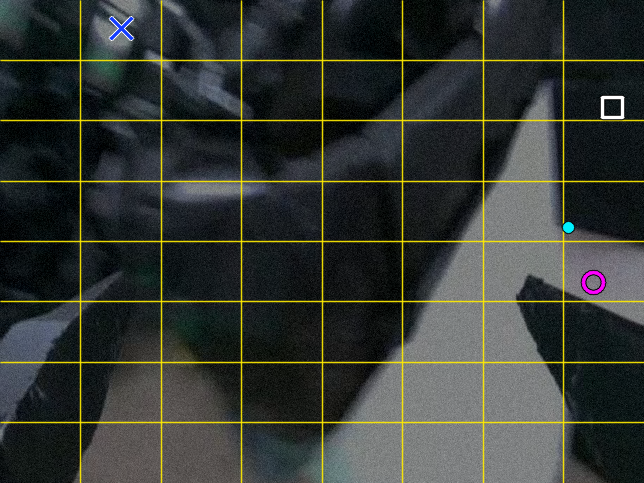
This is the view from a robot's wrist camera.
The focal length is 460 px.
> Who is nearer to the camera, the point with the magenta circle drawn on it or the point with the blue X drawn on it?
The point with the blue X drawn on it.
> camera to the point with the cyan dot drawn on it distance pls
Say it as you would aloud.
Fifty centimetres.
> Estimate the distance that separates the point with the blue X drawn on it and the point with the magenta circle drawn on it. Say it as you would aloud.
Forty-eight centimetres.
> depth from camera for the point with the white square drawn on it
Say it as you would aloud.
Forty-five centimetres.
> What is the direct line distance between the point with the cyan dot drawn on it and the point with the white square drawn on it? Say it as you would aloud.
Ten centimetres.
